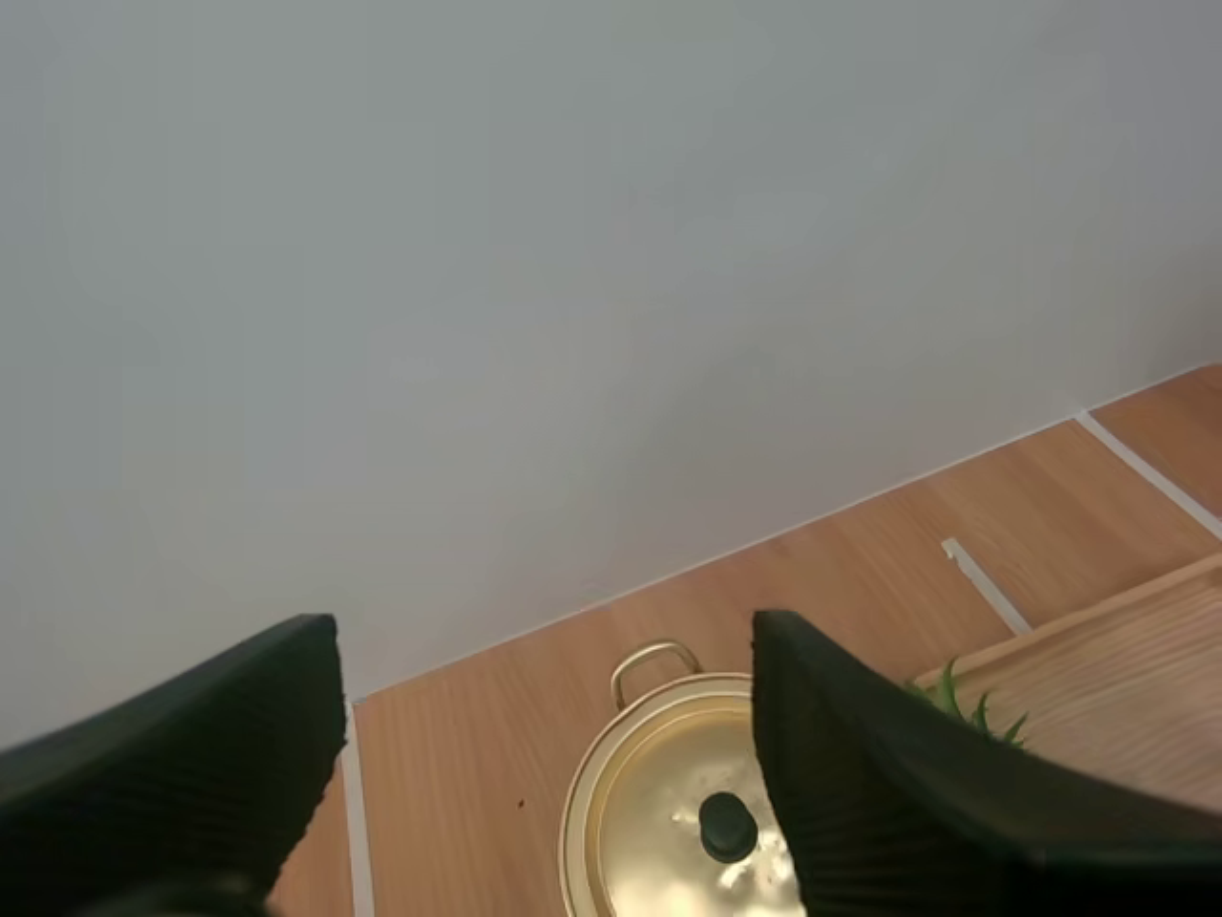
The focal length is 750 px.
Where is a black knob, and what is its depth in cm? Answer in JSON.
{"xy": [728, 826], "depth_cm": 34.3}
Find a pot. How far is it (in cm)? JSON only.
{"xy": [669, 826], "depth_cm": 37.1}
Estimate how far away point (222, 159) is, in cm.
26.2
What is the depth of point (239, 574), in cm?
40.8
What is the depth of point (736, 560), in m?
0.56
